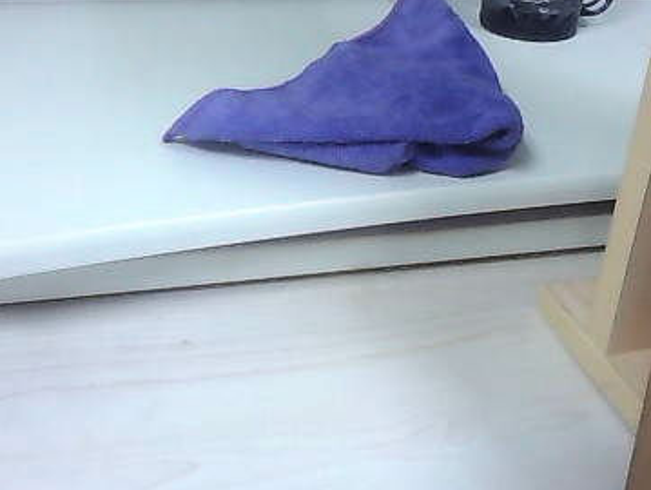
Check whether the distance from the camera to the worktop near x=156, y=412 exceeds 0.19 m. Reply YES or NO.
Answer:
YES
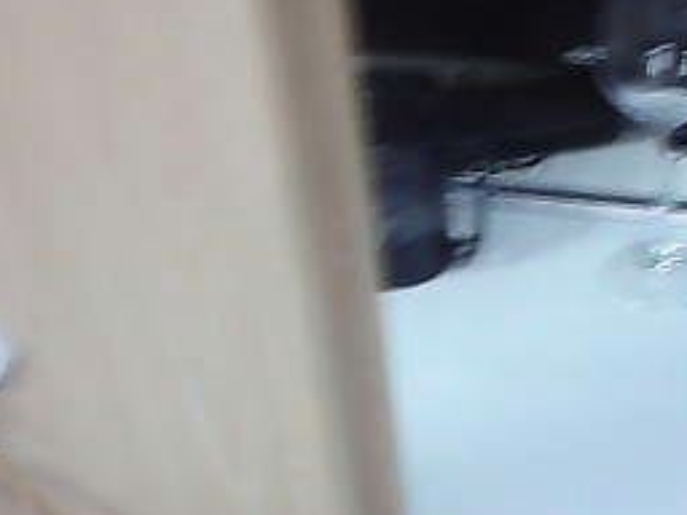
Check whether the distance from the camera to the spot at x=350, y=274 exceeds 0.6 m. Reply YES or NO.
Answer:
NO
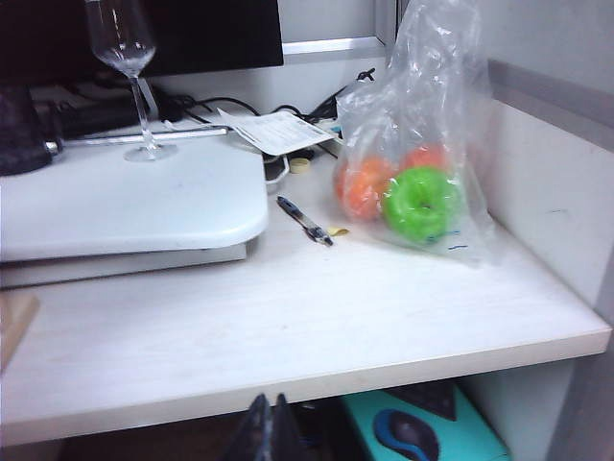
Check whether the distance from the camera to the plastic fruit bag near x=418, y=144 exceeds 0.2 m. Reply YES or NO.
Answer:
YES
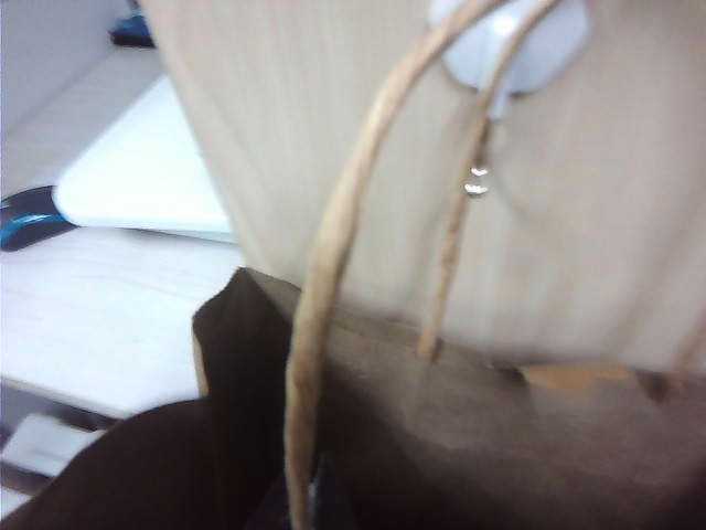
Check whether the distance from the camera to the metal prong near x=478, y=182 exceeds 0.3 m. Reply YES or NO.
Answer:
NO
